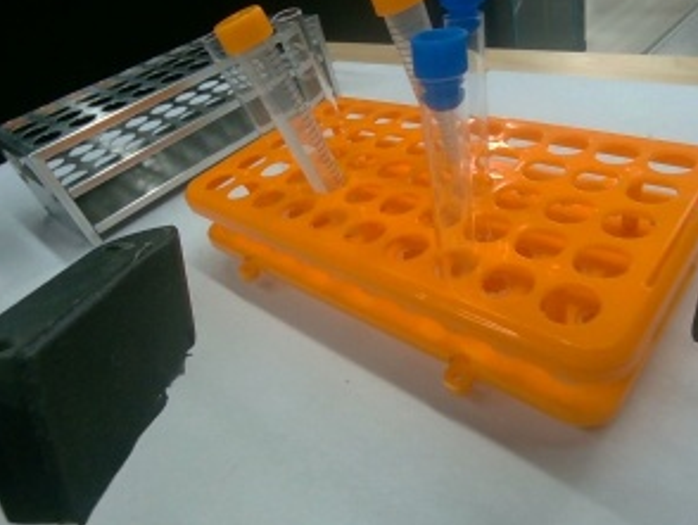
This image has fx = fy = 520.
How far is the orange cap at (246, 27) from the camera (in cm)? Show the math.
Real span ≈ 2.0 cm
Endpoints: (222, 42), (267, 16)
Span in the image = √((267 − 222)² + (42 − 16)²) = 52 px
Depth = focal length × real span / span in the image = 520 × 2.0 / 52 = 20.0 cm
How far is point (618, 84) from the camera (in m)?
0.380
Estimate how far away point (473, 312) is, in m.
0.169
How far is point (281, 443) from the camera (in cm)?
20.1
